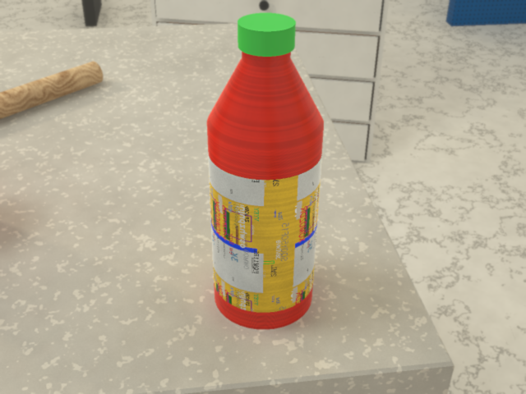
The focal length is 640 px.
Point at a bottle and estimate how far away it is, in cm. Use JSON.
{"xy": [265, 180], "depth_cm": 34.3}
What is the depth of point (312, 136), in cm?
34.3
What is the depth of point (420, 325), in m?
0.41
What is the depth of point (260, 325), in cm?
40.3
